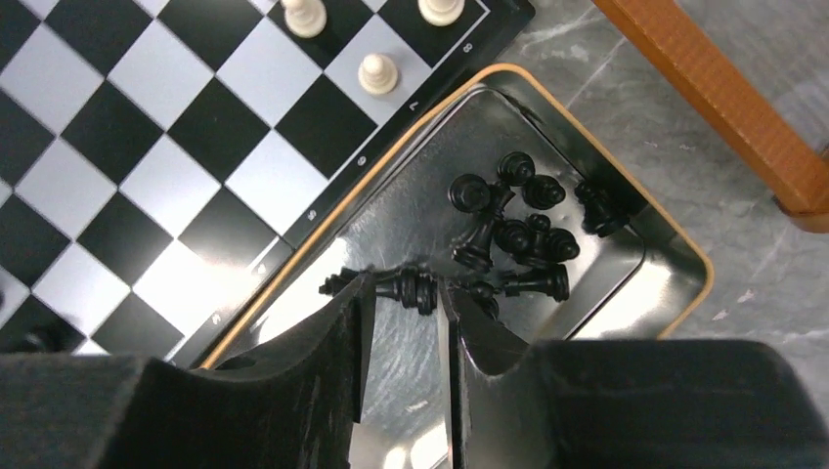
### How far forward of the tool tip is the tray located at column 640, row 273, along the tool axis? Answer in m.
Still 0.032 metres.

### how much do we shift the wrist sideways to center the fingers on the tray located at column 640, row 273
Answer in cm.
Best guess: 10.8 centimetres right.

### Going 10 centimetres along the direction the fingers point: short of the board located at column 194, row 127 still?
No

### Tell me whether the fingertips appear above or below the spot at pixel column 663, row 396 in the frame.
In the frame, the fingertips are above the spot at pixel column 663, row 396.

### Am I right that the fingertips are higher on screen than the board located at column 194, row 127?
No.

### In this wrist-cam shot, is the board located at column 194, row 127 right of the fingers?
No

